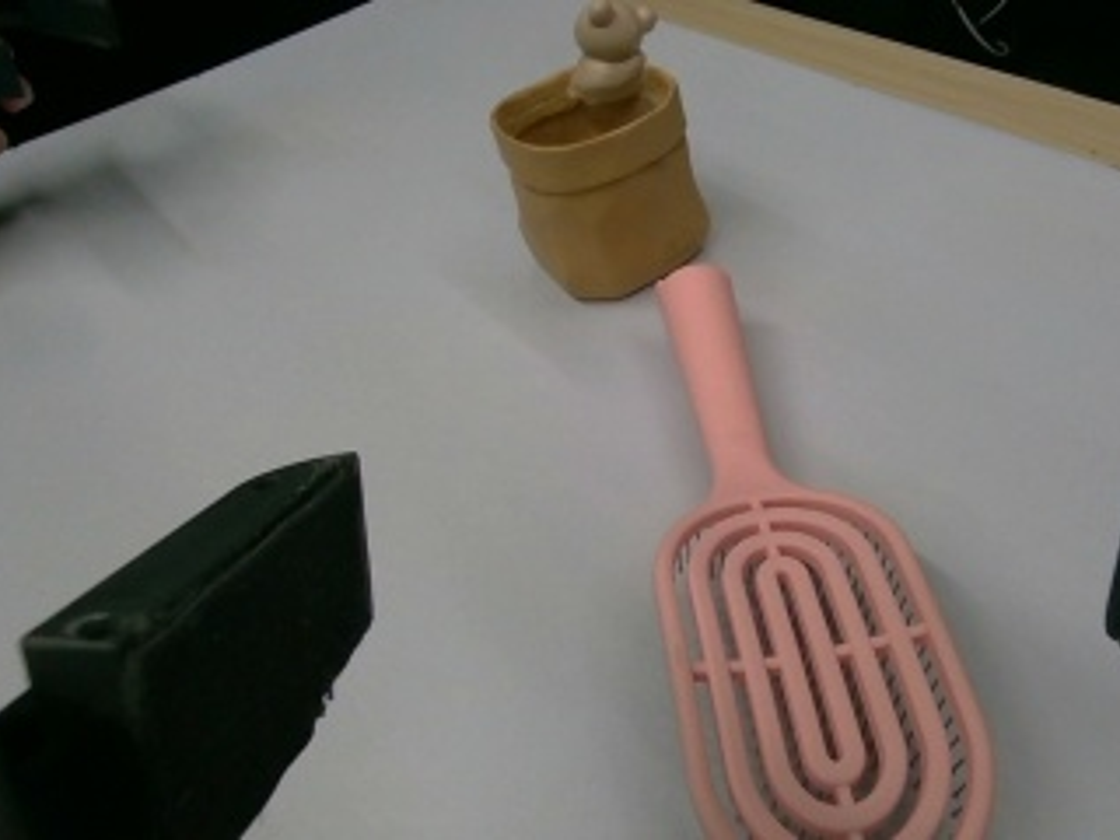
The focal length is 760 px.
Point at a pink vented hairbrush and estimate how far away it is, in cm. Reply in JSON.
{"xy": [827, 715], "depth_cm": 18.7}
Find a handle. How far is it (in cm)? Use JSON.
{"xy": [694, 292], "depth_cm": 28.6}
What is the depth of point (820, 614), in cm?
20.3
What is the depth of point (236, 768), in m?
0.064
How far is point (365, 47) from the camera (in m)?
0.558
